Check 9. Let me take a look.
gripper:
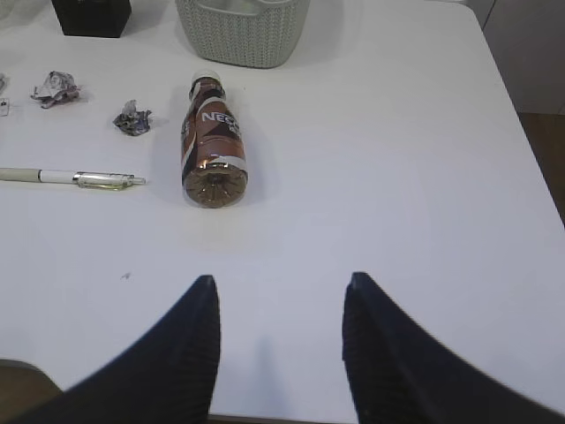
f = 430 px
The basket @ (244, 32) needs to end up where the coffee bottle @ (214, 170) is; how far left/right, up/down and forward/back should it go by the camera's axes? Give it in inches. 1 inch to the left, then 6 inches down, then 5 inches back
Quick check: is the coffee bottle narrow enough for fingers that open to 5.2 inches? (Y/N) Y
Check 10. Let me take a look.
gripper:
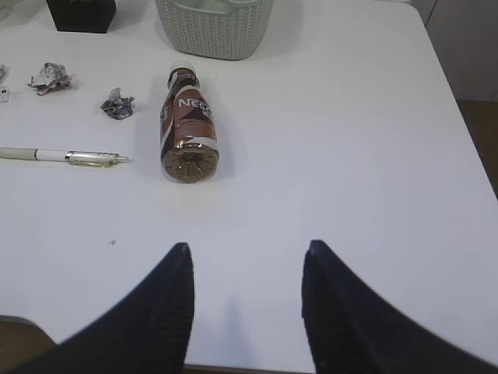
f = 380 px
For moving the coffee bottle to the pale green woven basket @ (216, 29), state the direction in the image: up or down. up
